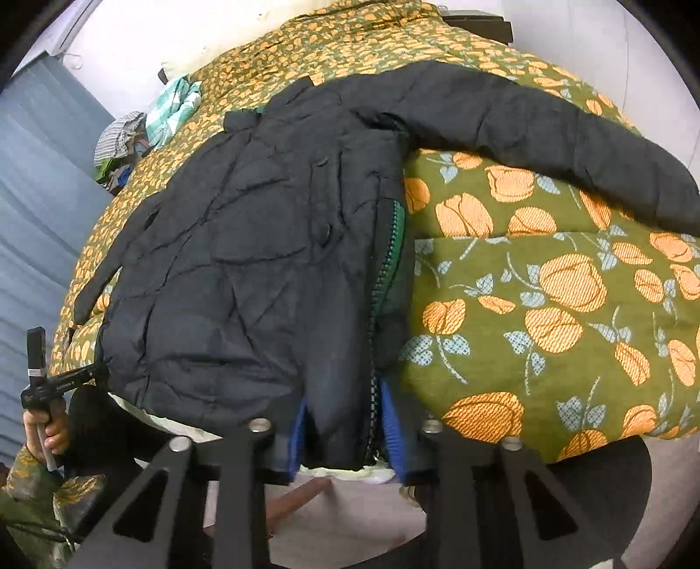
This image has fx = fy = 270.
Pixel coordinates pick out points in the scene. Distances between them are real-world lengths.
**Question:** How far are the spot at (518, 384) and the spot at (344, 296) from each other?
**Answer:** 9.7 centimeters.

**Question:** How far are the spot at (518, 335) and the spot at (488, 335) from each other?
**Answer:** 1.7 centimeters.

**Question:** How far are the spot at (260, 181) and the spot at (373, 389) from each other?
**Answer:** 24.2 centimeters.

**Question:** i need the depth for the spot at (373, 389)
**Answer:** 10.2 centimeters.

